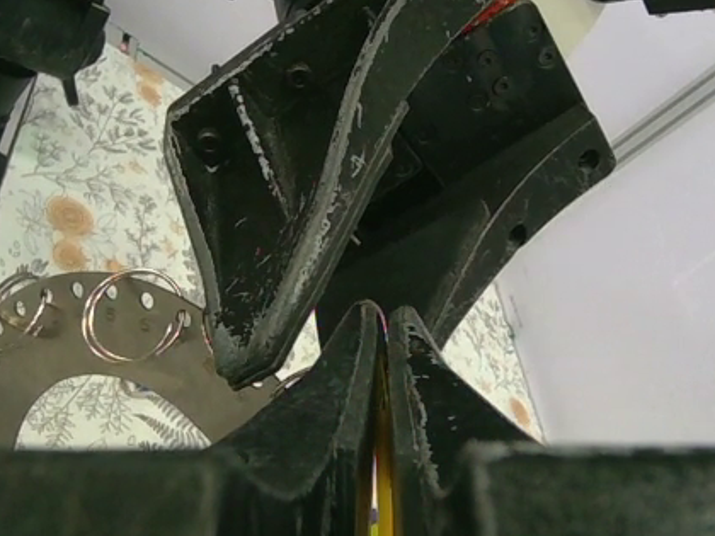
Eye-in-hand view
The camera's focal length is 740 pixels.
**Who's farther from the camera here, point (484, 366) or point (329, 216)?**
point (484, 366)

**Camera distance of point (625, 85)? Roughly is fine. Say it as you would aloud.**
ninety-nine centimetres

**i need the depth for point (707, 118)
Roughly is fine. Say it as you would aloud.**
ninety-nine centimetres

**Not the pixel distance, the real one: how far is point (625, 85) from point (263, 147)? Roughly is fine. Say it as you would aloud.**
ninety-three centimetres

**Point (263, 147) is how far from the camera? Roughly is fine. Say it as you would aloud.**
eighteen centimetres

